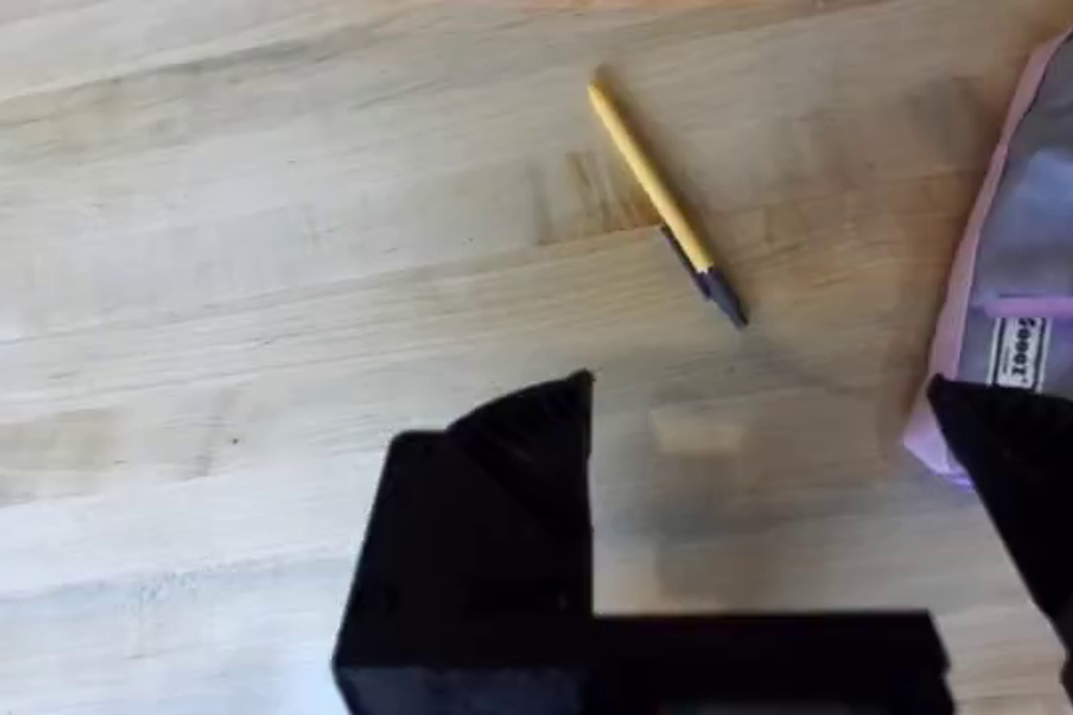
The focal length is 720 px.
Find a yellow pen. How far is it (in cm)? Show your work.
Pixel: (660, 195)
Edges: (591, 82), (740, 326)
Size in pixels = √((740 − 591)² + (326 − 82)²) = 286 px
Physical size ≈ 14.6 cm
Depth = focal length × physical size / size in pixels = 720 × 14.6 / 286 = 36.8 cm
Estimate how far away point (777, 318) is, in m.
0.360
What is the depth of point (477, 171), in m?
0.383
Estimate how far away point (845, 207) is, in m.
0.361
